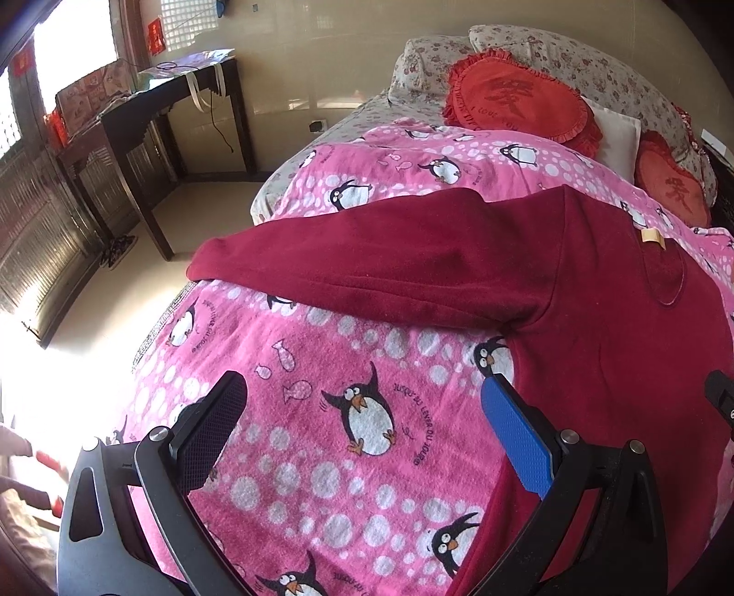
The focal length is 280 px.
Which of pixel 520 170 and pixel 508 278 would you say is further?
pixel 520 170

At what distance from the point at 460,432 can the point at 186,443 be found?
0.537 feet

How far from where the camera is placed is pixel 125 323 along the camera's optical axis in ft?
3.113

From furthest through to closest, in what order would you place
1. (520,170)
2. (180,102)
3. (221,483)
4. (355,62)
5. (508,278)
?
1. (180,102)
2. (355,62)
3. (520,170)
4. (508,278)
5. (221,483)

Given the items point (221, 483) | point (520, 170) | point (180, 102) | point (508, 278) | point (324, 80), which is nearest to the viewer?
point (221, 483)

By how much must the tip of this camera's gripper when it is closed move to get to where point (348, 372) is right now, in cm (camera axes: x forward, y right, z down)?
(5.6, -1.0, 1.4)

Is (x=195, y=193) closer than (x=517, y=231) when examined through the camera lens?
No

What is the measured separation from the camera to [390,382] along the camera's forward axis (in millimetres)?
186

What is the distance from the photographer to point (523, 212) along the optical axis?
234 mm

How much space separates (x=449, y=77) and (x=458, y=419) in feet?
2.913

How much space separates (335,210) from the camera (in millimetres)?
320

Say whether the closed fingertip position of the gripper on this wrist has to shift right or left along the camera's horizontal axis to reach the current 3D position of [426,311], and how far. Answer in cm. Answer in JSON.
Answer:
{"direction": "right", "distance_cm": 4.3}

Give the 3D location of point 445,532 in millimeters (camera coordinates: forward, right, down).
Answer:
(126, 51, 146)

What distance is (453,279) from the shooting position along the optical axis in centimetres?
21.1

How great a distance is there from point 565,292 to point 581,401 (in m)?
0.096

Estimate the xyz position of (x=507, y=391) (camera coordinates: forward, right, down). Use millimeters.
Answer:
(92, 54, 34)

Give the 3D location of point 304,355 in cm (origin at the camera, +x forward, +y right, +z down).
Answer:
(19.0, -4.1, 3.8)

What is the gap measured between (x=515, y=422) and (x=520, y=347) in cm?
13.2

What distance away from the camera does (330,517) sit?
0.442ft

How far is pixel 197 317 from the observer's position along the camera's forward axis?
22.6cm

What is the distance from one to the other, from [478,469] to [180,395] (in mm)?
220

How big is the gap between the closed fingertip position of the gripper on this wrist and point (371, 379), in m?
0.059

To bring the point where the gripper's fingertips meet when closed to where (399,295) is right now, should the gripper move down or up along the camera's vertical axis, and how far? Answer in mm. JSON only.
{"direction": "up", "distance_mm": 38}

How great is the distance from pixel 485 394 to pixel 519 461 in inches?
1.53

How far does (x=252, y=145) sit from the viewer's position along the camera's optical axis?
56.63 inches

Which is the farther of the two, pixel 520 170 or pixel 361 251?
pixel 520 170

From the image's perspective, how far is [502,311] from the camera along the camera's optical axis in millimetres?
191
